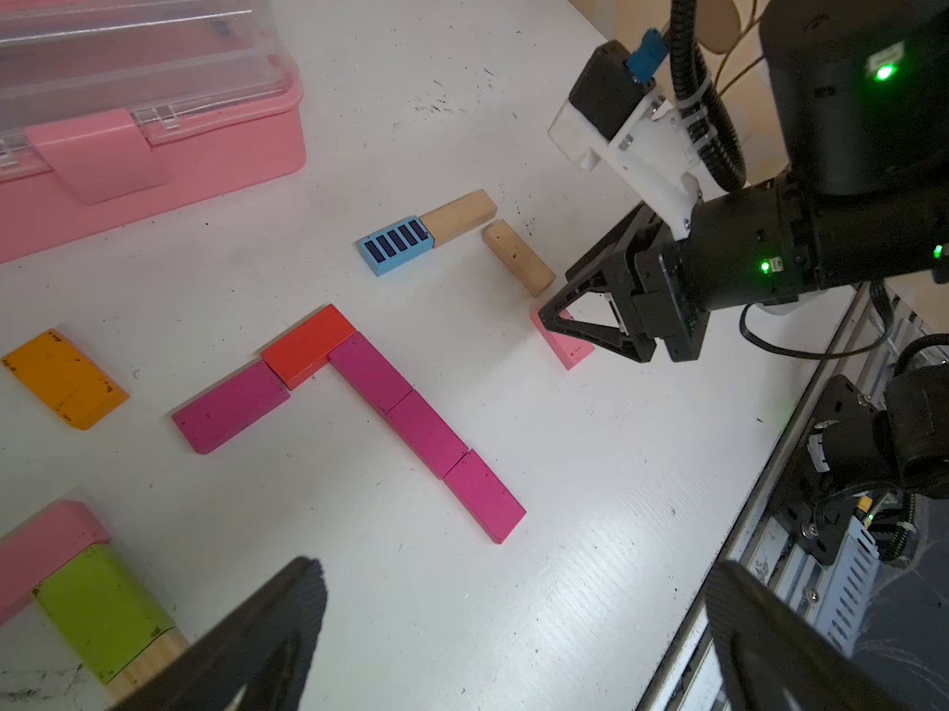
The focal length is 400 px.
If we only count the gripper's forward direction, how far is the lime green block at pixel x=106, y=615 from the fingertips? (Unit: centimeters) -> 6.4 centimeters along the approach axis.
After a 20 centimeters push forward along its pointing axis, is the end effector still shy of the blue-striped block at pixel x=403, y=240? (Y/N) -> Y
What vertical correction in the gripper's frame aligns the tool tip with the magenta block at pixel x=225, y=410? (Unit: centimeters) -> The gripper should go 5.9 centimeters down.
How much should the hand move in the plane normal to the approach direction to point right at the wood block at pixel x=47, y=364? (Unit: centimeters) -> You'd move 28.3 centimeters left and 2.5 centimeters down.
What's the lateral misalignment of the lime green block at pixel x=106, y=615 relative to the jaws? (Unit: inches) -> It's 8.5 inches left.
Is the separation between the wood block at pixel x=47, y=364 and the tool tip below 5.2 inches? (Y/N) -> N
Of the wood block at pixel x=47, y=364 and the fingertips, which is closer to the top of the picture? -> The wood block at pixel x=47, y=364 is closer to the top edge than the fingertips.
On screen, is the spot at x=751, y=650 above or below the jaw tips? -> In the image, the spot at x=751, y=650 is below the jaw tips.
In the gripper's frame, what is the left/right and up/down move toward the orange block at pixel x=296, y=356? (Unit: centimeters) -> Move 15.7 centimeters left and 4.0 centimeters down.
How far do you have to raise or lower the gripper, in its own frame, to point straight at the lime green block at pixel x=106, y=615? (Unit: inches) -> Move 4.7 inches down.
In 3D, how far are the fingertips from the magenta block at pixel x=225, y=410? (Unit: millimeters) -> Close to 251 millimeters.
